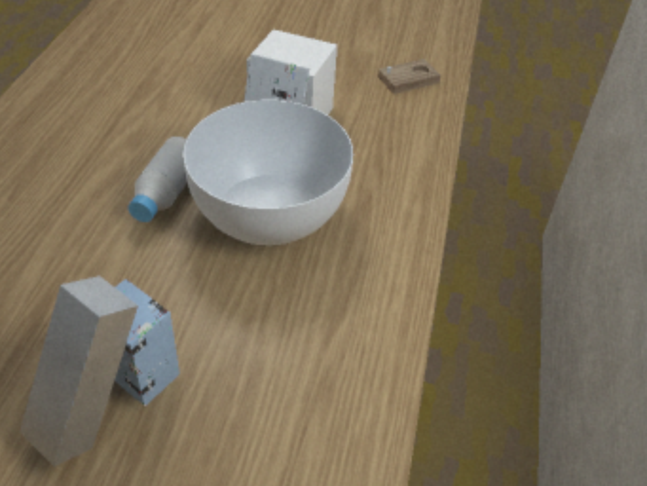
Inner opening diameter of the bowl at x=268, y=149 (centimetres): 17.9 cm
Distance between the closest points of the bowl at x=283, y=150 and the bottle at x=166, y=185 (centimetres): 1.8 cm
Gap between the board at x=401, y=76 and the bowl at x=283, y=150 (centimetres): 20.4 cm
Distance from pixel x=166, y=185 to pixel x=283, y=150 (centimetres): 15.4 cm
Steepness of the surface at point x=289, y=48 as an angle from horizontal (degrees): 0 degrees
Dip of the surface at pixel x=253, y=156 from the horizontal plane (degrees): 55 degrees
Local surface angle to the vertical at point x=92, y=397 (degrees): 0 degrees
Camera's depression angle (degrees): 47 degrees
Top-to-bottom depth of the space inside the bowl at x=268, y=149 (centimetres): 8.7 cm
